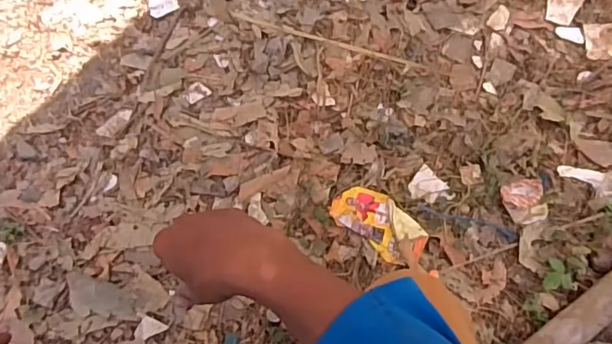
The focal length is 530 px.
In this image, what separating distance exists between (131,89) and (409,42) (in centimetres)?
59.3

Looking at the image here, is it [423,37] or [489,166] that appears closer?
[489,166]

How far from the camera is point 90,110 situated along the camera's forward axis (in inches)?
42.78

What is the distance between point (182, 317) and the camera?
2.998ft

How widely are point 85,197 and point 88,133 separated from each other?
0.138 metres

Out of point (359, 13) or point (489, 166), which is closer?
point (489, 166)

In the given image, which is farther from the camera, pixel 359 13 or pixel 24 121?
pixel 359 13

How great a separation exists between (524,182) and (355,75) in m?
0.396

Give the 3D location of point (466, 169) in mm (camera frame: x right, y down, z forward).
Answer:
(308, -4, 1023)

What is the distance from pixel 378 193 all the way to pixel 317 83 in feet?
0.900

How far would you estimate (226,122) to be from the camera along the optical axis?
1.075 m

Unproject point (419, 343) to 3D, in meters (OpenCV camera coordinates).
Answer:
(0.079, 0.121, 0.375)

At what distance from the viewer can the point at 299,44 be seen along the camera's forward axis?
114.9cm

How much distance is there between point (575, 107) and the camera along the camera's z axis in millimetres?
1058

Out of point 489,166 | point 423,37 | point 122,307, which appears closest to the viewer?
point 122,307

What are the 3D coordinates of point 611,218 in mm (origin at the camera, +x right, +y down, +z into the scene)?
(541, 81, 944)

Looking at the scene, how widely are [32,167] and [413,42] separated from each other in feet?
2.664

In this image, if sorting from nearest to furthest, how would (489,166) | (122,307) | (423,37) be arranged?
1. (122,307)
2. (489,166)
3. (423,37)

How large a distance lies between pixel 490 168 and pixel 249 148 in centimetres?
46.5

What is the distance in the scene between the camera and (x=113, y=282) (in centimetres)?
93.6

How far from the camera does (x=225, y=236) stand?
0.415 metres

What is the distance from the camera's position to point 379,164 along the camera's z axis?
1.034 meters

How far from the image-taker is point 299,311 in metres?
0.391
